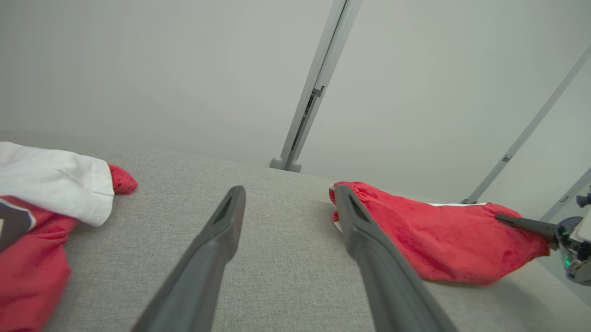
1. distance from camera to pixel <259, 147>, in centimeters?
Around 72.4 centimeters.
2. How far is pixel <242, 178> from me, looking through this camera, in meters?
Around 0.356 meters.
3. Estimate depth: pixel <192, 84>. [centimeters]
Around 59.3 centimeters.
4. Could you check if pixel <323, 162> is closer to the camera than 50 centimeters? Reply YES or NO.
NO.
